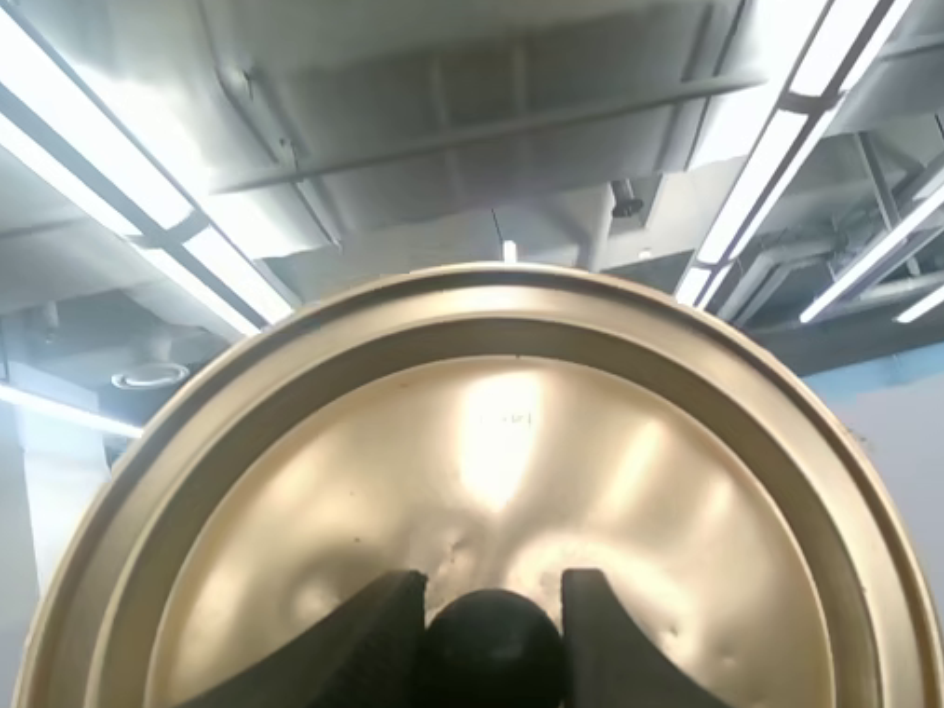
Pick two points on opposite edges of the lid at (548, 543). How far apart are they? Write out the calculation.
Physical size ≈ 15.5 cm
Edges: (102, 493), (924, 585)
Size in pixels = √((924 - 102)² + (585 - 493)²) = 827 px
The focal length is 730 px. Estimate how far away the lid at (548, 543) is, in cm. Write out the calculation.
Distance from the camera = focal length · physical size / size in pixels = 730 · 15.5 / 827 = 13.7 cm
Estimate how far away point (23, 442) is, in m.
3.434
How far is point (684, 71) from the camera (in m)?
2.031
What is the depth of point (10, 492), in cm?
338.2
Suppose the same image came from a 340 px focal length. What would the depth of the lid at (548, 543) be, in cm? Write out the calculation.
Distance from the camera = focal length · physical size / size in pixels = 340 · 15.5 / 827 = 6.4 cm
